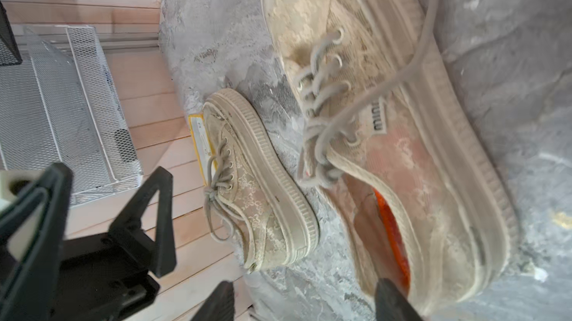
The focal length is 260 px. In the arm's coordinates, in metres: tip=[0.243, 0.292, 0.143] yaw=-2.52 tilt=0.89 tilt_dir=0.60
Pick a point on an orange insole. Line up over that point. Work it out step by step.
Orange insole: pixel (391, 233)
Where the gripper would land: (405, 219)
Offset right in the picture ~ -0.019 m
Offset up in the picture ~ -0.035 m
Picture right, in the arm's axes = (cos(yaw), sin(yaw)) = (cos(-2.52), sin(-2.52)) = (-0.813, -0.582)
Picture up, in the arm's axes = (-sin(yaw), cos(yaw)) = (0.582, -0.813)
Move = offset right * picture right + offset up * picture up = -0.019 * (-0.813, -0.582) + (-0.035) * (0.582, -0.813) = (-0.005, 0.040) m
New position = tip + move = (0.243, 0.292) + (-0.005, 0.040) = (0.238, 0.332) m
Length of the move = sqrt((-0.005)**2 + 0.040**2) = 0.040 m
Lined up before the move (within 0.02 m)? 0.040 >= 0.02, so no
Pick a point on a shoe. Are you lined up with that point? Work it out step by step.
Shoe: pixel (391, 101)
Where the gripper would land: (405, 219)
Offset right in the picture ~ -0.032 m
Offset up in the picture ~ 0.046 m
Picture right, in the arm's axes = (cos(yaw), sin(yaw)) = (cos(-2.52), sin(-2.52)) = (-0.813, -0.582)
Picture up, in the arm's axes = (-sin(yaw), cos(yaw)) = (0.582, -0.813)
Move = offset right * picture right + offset up * picture up = -0.032 * (-0.813, -0.582) + 0.046 * (0.582, -0.813) = (0.053, -0.019) m
New position = tip + move = (0.243, 0.292) + (0.053, -0.019) = (0.296, 0.273) m
Length of the move = sqrt(0.053**2 + (-0.019)**2) = 0.056 m
Lined up (within 0.02 m)? 0.056 >= 0.02, so no
